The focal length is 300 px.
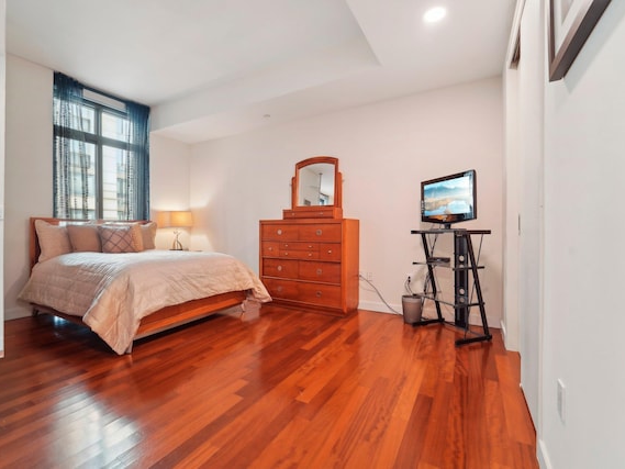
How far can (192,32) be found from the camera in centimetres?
281

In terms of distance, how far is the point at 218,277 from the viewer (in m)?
2.93

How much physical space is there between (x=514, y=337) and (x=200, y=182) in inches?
184

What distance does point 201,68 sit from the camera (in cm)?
342

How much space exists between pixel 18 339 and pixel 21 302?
97cm

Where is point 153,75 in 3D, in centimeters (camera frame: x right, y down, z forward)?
(-190, -190, 356)

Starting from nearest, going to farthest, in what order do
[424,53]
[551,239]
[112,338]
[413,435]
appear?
[551,239]
[413,435]
[112,338]
[424,53]

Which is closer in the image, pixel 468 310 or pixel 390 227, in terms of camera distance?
pixel 468 310

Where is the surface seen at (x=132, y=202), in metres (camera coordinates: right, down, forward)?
(-2.60, -0.46, 4.29)

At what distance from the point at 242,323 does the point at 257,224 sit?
179cm

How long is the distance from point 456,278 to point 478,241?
0.55m

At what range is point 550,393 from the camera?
1136 mm

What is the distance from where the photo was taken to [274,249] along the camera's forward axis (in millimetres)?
3733

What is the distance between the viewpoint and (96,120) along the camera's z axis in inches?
155

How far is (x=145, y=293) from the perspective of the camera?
230 cm

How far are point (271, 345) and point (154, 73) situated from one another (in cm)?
337

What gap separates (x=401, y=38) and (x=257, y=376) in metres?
2.71

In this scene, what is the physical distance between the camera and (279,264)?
3708 mm

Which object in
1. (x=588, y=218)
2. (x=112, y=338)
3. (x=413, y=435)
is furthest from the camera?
(x=112, y=338)

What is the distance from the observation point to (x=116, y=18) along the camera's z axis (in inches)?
103

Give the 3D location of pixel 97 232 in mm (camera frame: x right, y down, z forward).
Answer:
(-2516, -26, 3470)

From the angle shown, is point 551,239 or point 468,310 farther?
point 468,310

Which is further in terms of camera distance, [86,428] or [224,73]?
[224,73]
